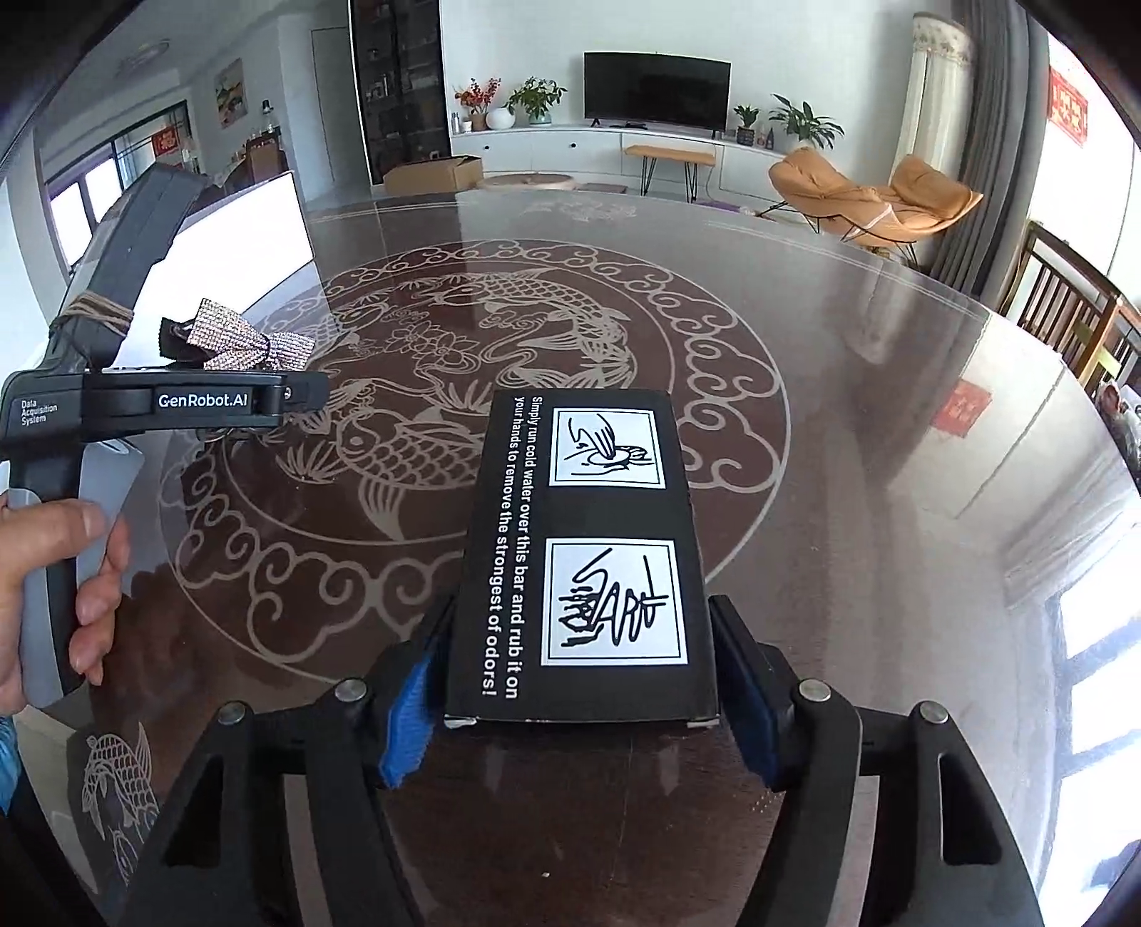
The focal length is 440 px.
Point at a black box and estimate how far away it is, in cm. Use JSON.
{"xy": [580, 603], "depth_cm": 9.9}
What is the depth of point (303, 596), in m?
0.12
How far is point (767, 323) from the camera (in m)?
0.23
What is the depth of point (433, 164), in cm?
212.9
